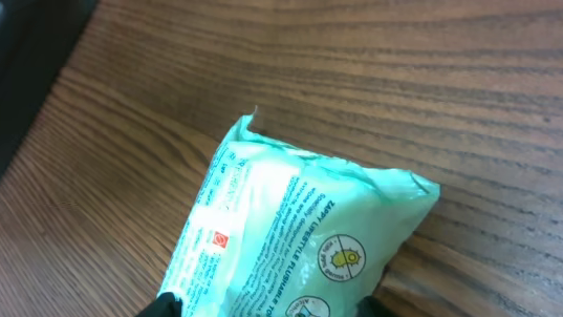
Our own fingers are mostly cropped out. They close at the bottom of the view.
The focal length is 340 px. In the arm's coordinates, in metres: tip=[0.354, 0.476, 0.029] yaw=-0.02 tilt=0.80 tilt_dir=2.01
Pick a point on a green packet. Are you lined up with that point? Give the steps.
Green packet: at (302, 220)
Where the gripper would land if lowered vertically: (283, 311)
Error right in the picture ≈ 0.007 m
Error up in the picture ≈ 0.025 m
Picture right, in the arm's axes = (cos(yaw), sin(yaw)) = (cos(-0.02), sin(-0.02)) = (1.000, -0.020)
Picture up, in the arm's axes = (-sin(yaw), cos(yaw)) = (0.020, 1.000)
Move = error right × picture right + error up × picture up = 0.007 × (1.000, -0.020) + 0.025 × (0.020, 1.000) = (0.007, 0.025) m
Target = tip + move = (0.354, 0.476) + (0.007, 0.025) = (0.361, 0.501) m
Distance to move = √(0.007² + 0.025²) = 0.026 m
Lined up (within 0.02 m)? 0.026 ≥ 0.02, so no
